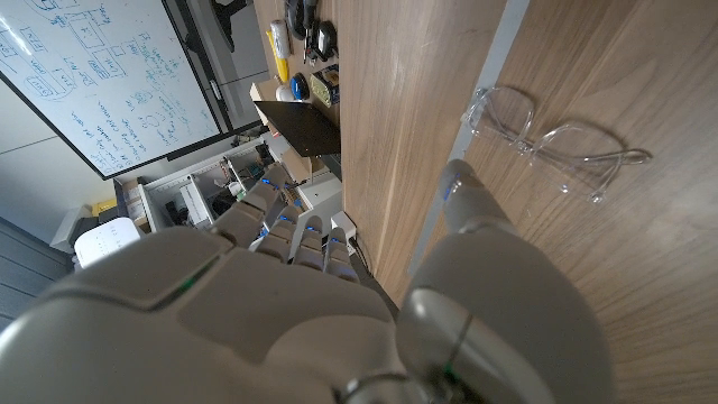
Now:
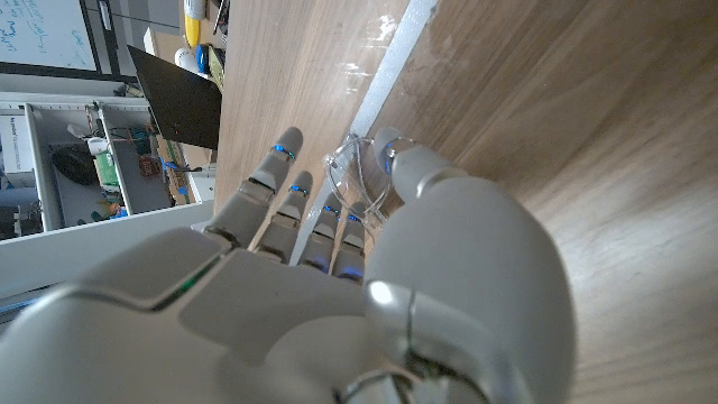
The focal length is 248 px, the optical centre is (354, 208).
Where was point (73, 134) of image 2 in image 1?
[218, 185]
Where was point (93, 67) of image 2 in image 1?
[218, 131]
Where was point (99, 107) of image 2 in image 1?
[227, 159]
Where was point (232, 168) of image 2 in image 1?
[359, 160]
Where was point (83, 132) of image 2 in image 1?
[223, 182]
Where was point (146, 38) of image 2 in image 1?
[252, 91]
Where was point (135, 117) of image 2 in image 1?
[248, 158]
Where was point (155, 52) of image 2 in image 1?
[261, 98]
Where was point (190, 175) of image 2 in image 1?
[298, 188]
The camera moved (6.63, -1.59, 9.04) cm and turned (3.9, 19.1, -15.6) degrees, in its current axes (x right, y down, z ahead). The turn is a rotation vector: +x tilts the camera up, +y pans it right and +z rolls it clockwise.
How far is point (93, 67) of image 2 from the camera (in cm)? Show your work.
In image 1: (218, 131)
Lens distortion: small, but non-square pixels can throw off triangulation
Depth by eye ~ 152.3 cm
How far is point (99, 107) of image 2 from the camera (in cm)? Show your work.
In image 1: (227, 159)
Lens distortion: small, but non-square pixels can throw off triangulation
Depth by eye ~ 167.2 cm
